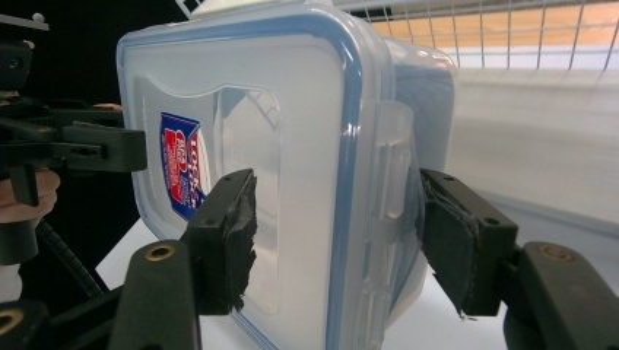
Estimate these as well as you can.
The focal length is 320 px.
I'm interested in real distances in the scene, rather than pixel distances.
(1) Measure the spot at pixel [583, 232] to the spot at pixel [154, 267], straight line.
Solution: 290 mm
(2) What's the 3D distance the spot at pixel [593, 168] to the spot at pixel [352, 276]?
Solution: 260 mm
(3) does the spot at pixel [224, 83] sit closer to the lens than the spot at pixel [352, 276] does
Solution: no
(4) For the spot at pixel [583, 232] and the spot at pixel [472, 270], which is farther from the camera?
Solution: the spot at pixel [583, 232]
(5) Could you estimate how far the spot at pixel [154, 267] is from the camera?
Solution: 61 mm
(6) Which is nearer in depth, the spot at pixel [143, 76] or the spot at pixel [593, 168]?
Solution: the spot at pixel [143, 76]
